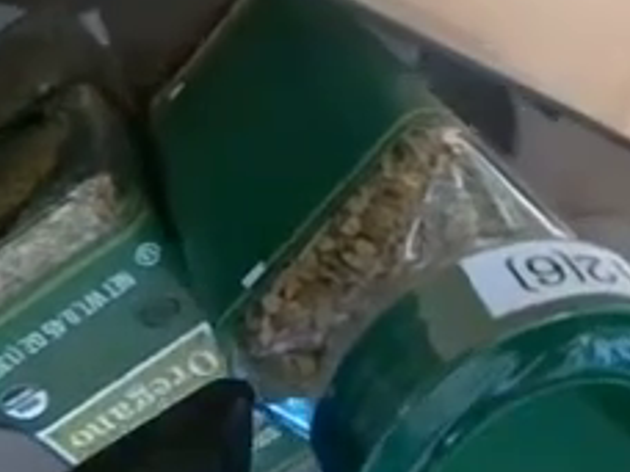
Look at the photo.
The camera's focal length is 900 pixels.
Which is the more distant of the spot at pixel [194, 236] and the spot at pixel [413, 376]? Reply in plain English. Of the spot at pixel [194, 236] and the spot at pixel [413, 376], the camera is farther from the spot at pixel [194, 236].
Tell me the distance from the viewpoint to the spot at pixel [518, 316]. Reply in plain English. Looking through the camera, the spot at pixel [518, 316] is about 3.5 inches away.
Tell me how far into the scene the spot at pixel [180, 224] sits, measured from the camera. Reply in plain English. The spot at pixel [180, 224] lies at roughly 5.7 inches from the camera.
